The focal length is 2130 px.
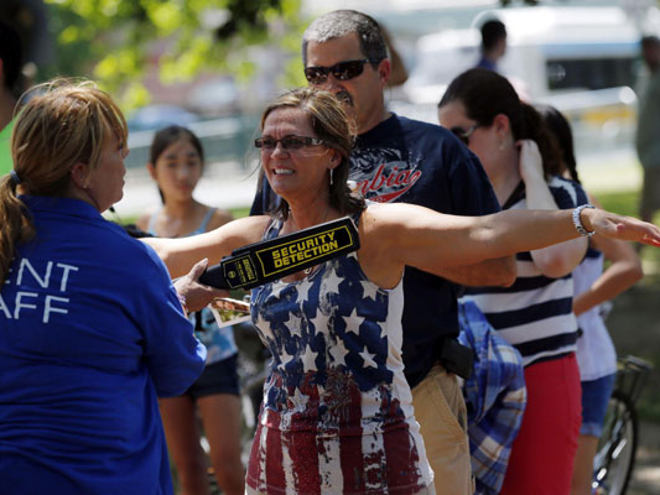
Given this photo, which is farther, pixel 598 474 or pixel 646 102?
pixel 646 102

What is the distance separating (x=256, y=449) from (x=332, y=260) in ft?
2.26

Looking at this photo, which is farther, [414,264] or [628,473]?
[628,473]

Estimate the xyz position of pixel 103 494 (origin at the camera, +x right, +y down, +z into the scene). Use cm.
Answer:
(-54, 59, 512)

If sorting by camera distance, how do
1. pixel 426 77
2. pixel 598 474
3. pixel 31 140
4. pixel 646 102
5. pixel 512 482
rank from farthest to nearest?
pixel 426 77
pixel 646 102
pixel 598 474
pixel 512 482
pixel 31 140

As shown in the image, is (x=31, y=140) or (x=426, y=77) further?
(x=426, y=77)

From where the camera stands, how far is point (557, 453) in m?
8.02

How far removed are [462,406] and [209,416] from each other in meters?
3.15

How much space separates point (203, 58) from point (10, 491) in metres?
35.4

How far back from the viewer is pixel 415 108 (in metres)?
42.3

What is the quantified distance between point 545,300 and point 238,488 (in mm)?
2681

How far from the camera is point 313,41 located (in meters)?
7.70

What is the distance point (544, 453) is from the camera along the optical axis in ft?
26.3

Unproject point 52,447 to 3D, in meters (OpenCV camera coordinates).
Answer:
(-0.66, 0.47, 5.05)

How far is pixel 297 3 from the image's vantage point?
126 ft

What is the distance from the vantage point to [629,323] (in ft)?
68.0

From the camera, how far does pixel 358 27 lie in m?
7.68

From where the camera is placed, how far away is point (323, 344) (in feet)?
18.9

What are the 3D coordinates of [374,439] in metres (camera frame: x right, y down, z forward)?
(0.12, 0.52, 5.79)

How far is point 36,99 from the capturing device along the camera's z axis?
18.1 ft

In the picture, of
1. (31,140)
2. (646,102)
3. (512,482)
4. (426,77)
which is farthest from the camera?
(426,77)

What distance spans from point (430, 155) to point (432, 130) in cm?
15

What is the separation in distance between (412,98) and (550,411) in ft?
170
